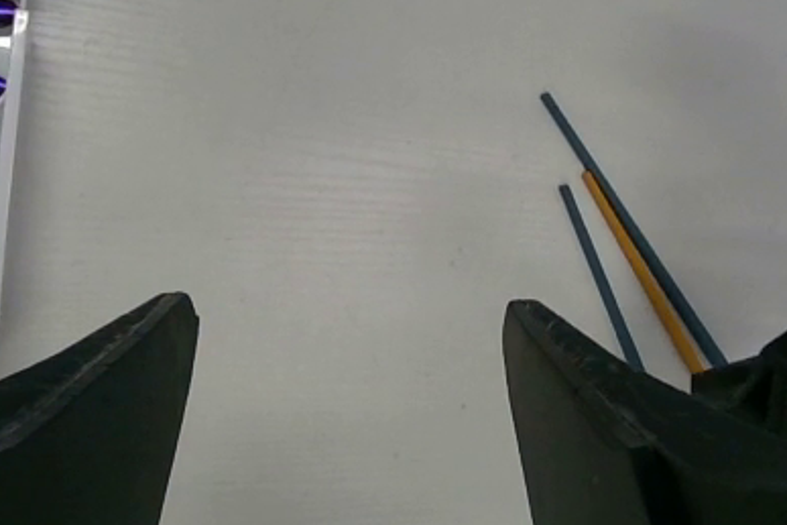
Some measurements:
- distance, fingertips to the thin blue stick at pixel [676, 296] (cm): 31.4
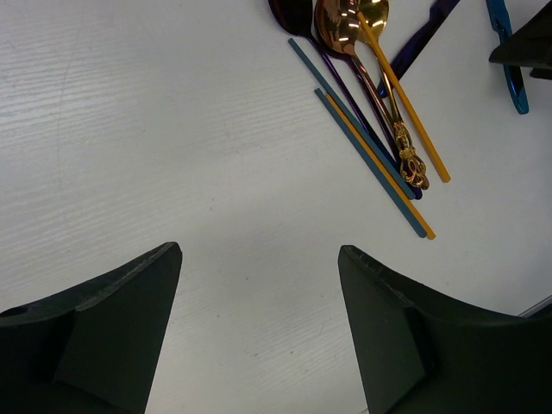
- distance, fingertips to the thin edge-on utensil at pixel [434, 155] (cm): 25.7
